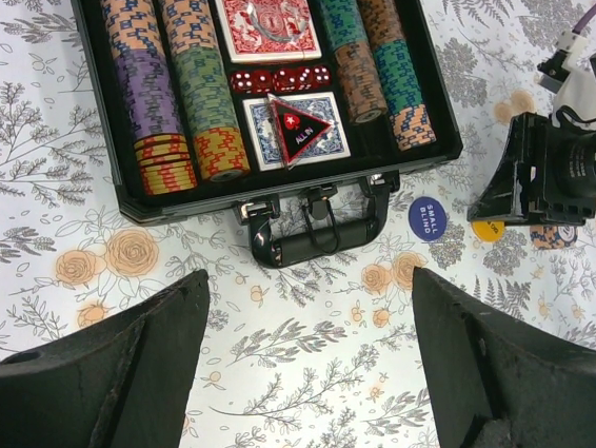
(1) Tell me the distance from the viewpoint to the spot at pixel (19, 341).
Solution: 299mm
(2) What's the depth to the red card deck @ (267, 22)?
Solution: 377mm
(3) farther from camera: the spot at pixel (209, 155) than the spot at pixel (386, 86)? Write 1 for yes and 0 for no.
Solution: 0
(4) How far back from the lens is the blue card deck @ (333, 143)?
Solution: 383mm
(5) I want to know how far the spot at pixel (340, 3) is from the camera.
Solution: 391mm
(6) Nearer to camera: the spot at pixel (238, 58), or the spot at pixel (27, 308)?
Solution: the spot at pixel (27, 308)
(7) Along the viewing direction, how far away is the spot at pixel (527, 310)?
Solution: 467mm
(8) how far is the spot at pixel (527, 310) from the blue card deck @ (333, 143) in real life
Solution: 304mm
